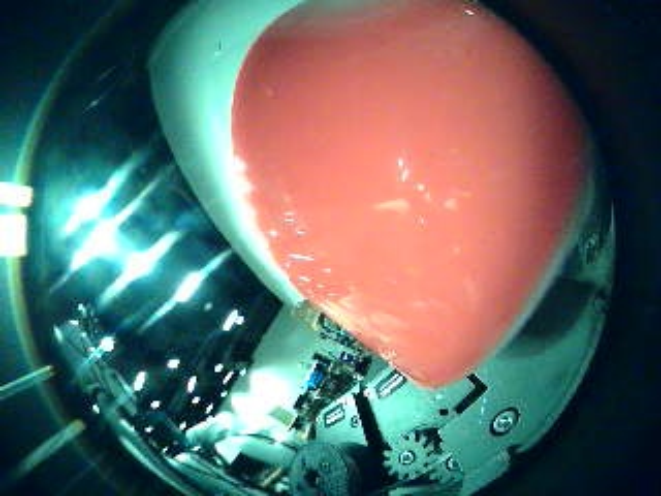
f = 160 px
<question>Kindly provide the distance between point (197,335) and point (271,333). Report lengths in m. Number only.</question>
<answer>2.67</answer>
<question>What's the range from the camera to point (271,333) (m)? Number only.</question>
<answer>4.96</answer>
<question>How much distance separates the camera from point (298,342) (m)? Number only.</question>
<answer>4.55</answer>
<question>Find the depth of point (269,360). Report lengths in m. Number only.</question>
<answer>4.27</answer>
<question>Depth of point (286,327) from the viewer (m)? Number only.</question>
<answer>5.01</answer>
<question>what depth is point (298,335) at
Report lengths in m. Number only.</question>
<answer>4.68</answer>
